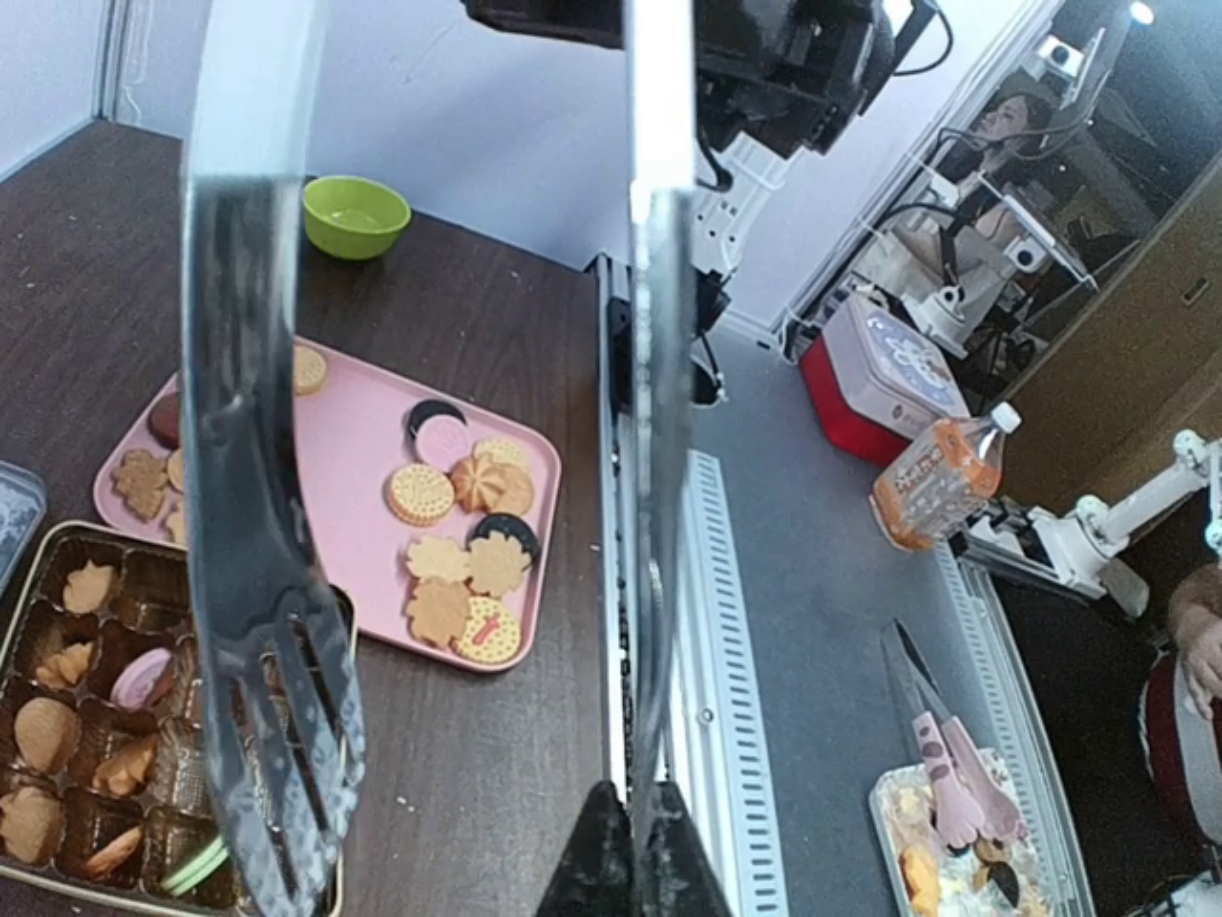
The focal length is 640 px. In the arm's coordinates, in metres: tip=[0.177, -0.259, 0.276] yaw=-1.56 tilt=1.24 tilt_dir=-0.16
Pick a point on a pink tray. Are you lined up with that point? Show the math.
Pink tray: pixel (350, 425)
Where the gripper would land if it went straight down: (403, 913)
Error right in the picture ~ -0.108 m
Error up in the picture ~ 0.316 m
Picture right, in the arm's axes = (cos(yaw), sin(yaw)) = (cos(-1.56), sin(-1.56)) = (0.011, -1.000)
Picture up, in the arm's axes = (-sin(yaw), cos(yaw)) = (1.000, 0.011)
Move = error right * picture right + error up * picture up = -0.108 * (0.011, -1.000) + 0.316 * (1.000, 0.011) = (0.315, 0.111) m
New position = tip + move = (0.177, -0.259) + (0.315, 0.111) = (0.492, -0.148) m
Distance to move = sqrt(0.315**2 + 0.111**2) = 0.334 m
Lined up (within 0.02 m)? 0.334 >= 0.02, so no
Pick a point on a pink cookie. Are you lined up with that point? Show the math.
Pink cookie: pixel (443, 440)
Where the gripper would land if it went straight down: (403, 913)
Error right in the picture ~ -0.037 m, after correcting for the viewing angle (in raw pixels, the point is right of the landing spot)
Error up in the picture ~ 0.319 m
Picture right, in the arm's axes = (cos(yaw), sin(yaw)) = (cos(-1.56), sin(-1.56)) = (0.011, -1.000)
Picture up, in the arm's axes = (-sin(yaw), cos(yaw)) = (1.000, 0.011)
Move = error right * picture right + error up * picture up = -0.037 * (0.011, -1.000) + 0.319 * (1.000, 0.011) = (0.319, 0.041) m
New position = tip + move = (0.177, -0.259) + (0.319, 0.041) = (0.496, -0.218) m
Distance to move = sqrt(0.319**2 + 0.041**2) = 0.322 m
Lined up (within 0.02 m)? 0.322 >= 0.02, so no
